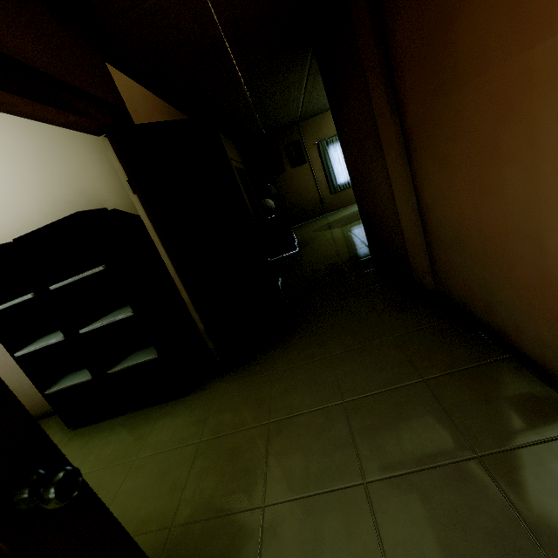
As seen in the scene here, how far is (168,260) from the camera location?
2.28m

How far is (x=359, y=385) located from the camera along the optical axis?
1.83 metres

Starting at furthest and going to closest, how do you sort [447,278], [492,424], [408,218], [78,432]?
[78,432]
[408,218]
[447,278]
[492,424]

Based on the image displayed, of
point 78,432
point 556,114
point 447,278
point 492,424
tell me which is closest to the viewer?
point 556,114

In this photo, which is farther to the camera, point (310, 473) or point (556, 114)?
point (310, 473)

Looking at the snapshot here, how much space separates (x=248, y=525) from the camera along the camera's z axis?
1.29m

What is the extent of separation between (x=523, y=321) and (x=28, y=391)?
4.27 meters

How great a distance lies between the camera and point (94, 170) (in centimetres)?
220

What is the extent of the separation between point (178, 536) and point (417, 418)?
133cm

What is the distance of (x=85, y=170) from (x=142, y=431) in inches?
83.2

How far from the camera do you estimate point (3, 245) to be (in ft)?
6.68

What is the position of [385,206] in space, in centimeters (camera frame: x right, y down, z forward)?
(112, -76, 293)

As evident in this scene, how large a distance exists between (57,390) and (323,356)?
2.35 m

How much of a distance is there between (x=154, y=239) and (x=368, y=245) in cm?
329

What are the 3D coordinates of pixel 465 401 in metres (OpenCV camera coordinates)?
(0.98, 0.64, 1.46)

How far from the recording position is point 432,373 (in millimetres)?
1705

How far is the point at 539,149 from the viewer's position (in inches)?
39.8

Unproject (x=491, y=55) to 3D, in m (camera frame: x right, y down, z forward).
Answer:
(0.82, -0.86, 1.07)

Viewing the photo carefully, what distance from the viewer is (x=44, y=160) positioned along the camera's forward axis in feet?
7.18

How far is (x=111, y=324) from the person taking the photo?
8.50 ft

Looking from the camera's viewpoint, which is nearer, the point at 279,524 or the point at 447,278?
the point at 279,524

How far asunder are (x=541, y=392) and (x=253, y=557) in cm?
153

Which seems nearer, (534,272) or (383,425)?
(534,272)
